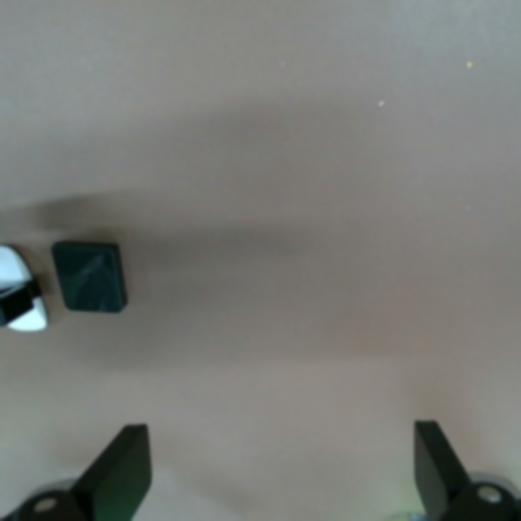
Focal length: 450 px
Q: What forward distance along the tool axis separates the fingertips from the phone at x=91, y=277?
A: Approximately 34.9 cm.
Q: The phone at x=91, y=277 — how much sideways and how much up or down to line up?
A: 23.6 cm to the left, then 0.8 cm up.
